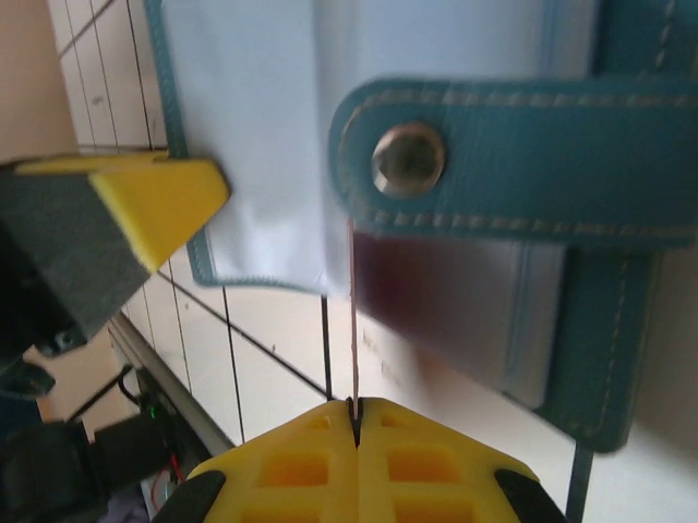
Input: Need the farther of the point at column 290, row 390 and the point at column 530, row 282 from the camera.
Output: The point at column 290, row 390
Input: In terms of distance from the camera, does the point at column 374, row 119 exceed the point at column 16, row 122? Write 1 for yes and 0 for no.
Output: 0
Input: Of the two, the point at column 568, row 470 and the point at column 224, row 258, which is closest to the camera?
Output: The point at column 568, row 470
Input: What distance separates the point at column 224, row 258 from the point at column 530, row 282? Report lengths in metres.
Output: About 0.116 meters
Input: distance from camera to the point at column 101, row 222? Report lengths in metres.
Output: About 0.131 meters
